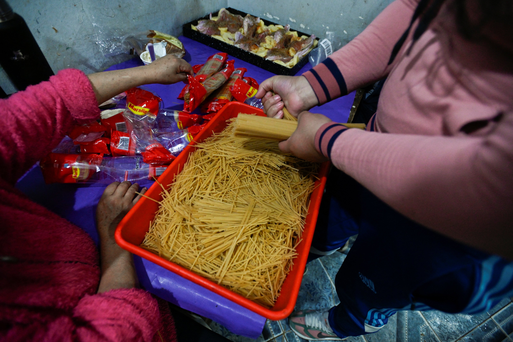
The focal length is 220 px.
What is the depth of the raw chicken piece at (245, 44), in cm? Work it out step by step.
Endpoints: (235, 42), (252, 48)
Real size ≈ 14.3 cm
Size in pixels = √((252 − 235)² + (48 − 42)²) = 18 px
Distance from the camera = focal length × real size / size in pixels = 220 × 14.3 / 18 = 174.8 cm
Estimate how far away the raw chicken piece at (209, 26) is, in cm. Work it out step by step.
Endpoints: (196, 27), (218, 27)
Real size ≈ 17.7 cm
Size in pixels = 218 − 196 = 22 px
Distance from the camera = focal length × real size / size in pixels = 220 × 17.7 / 22 = 177.0 cm
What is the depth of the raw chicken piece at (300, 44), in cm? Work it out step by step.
Endpoints: (296, 54), (315, 36)
Real size ≈ 20.6 cm
Size in pixels = √((315 − 296)² + (54 − 36)²) = 26 px
Distance from the camera = focal length × real size / size in pixels = 220 × 20.6 / 26 = 174.3 cm
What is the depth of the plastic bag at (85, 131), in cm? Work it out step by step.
Endpoints: (69, 136), (104, 127)
Real size ≈ 15.5 cm
Size in pixels = √((104 − 69)² + (136 − 127)²) = 36 px
Distance from the camera = focal length × real size / size in pixels = 220 × 15.5 / 36 = 94.7 cm
